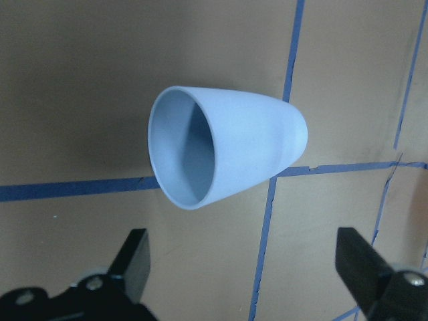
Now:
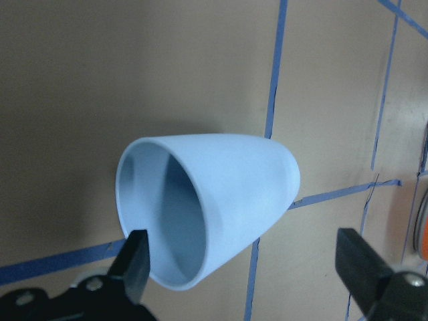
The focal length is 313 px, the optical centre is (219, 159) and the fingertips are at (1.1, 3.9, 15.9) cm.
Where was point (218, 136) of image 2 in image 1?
[236, 93]
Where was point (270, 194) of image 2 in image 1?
[274, 148]
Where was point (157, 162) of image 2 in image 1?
[184, 108]
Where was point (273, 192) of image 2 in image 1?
[277, 146]
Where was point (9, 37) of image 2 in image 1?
out of view
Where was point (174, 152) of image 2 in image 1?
[198, 100]
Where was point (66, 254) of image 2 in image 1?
[107, 181]
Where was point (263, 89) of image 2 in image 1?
[282, 60]
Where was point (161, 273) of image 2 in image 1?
[179, 198]
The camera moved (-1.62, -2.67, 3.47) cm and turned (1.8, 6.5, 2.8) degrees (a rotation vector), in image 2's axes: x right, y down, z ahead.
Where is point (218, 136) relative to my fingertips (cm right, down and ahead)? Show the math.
Same point in image 1: (236, 93)
Lens distortion: small
Corrected for the turn = (236, 93) rotated by (-1.8, -6.5, -2.8) degrees = (197, 103)
Shift in y = 103 − 136 = -33 px
Pixels from centre = 103 − 159 = -56 px
Depth = (focal length × move down − pixels from centre × move ahead) ÷ shift = (313 × (-2.67) − (-56) × 3.47) ÷ (-33) = (-835.71 − (-194.32)) ÷ (-33) = -641.39 ÷ (-33) = 19.4 cm
Right of the camera = (x − centre x) × depth ÷ focal length = (218 − 219) × 19.4 ÷ 313 = -0.1 cm
Down from the camera = (y − centre y) × depth ÷ focal length = (136 − 159) × 19.4 ÷ 313 = -1.4 cm
Offset = (right, down, depth) − fingertips = (-0.1, -1.4, 19.4) − (1.1, 3.9, 15.9) = (-1.2, -5.3, 3.5) cm
Between the fingers? no
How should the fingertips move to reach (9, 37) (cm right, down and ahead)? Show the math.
Same point in image 1: out of view, so can't triangulate
Depth ≈ 14.1 cm
Right of the camera = (x − centre x) × depth ÷ focal length = (9 − 219) × 14.1 ÷ 313 = -9.5 cm
Down from the camera = (y − centre y) × depth ÷ focal length = (37 − 159) × 14.1 ÷ 313 = -5.5 cm
Offset = (right, down, depth) − fingertips = (-9.5, -5.5, 14.1) − (1.1, 3.9, 15.9) = (-10.6, -9.4, -1.8) cm
Between the fingers? no
